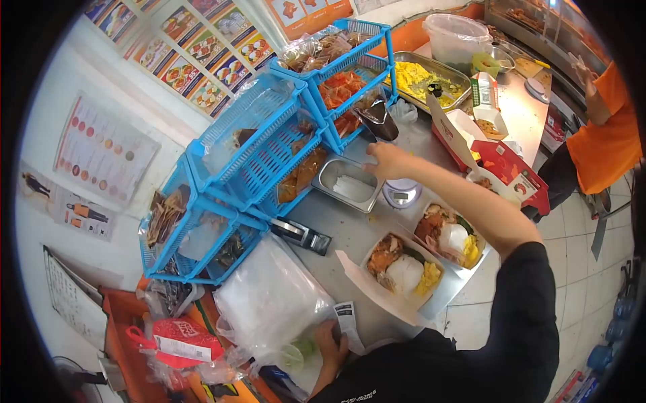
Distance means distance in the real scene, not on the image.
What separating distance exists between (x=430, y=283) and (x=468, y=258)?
0.373ft

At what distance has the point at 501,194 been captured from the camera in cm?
44.1

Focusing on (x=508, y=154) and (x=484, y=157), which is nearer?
(x=508, y=154)

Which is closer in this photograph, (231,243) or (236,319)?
(236,319)

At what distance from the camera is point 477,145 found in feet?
1.42

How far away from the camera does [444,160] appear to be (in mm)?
558

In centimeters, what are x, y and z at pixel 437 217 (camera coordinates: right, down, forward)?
(26.1, 1.9, 47.6)

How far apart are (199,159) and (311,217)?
0.38m

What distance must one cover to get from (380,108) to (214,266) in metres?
0.79

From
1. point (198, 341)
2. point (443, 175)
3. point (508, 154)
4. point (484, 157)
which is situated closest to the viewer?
point (443, 175)

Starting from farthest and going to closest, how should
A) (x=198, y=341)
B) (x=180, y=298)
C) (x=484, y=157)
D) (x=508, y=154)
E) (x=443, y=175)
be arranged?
1. (x=180, y=298)
2. (x=198, y=341)
3. (x=484, y=157)
4. (x=508, y=154)
5. (x=443, y=175)

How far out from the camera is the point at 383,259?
476 mm

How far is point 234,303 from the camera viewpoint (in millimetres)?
543

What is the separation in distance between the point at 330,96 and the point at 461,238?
0.54m

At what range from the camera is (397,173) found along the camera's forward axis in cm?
33.0

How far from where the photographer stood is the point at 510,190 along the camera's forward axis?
0.41m

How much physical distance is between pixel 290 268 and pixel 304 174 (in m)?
0.30

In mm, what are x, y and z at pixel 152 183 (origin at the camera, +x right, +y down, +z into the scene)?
(-505, -74, 407)

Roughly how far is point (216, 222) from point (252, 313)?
292 mm

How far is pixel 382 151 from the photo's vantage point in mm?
363

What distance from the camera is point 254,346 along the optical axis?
0.45 metres

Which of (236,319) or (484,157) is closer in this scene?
(484,157)

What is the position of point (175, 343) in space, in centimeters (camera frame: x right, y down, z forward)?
(-50.4, 42.7, 40.4)
